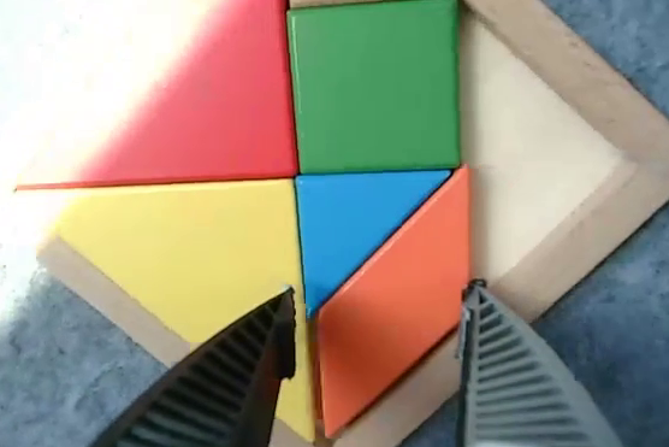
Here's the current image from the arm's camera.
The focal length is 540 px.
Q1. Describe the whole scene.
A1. A pale wooden tray holding flat, brightly coloured geometric puzzle pieces sits on a mottled blue-grey surface. Red, yellow, green, blue and orange pieces fit together, with an area of bare wood on the right. Two dark ribbed gripper fingers reach in from the bottom, and bright light washes out the upper left.

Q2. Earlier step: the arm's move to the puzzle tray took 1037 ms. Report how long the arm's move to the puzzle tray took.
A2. 1037 ms

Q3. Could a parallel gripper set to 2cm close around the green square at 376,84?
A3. no

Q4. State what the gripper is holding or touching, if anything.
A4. Nothing clearly held; orange piece between its fingers

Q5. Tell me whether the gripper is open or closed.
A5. The gripper is open, with its fingers spread apart.

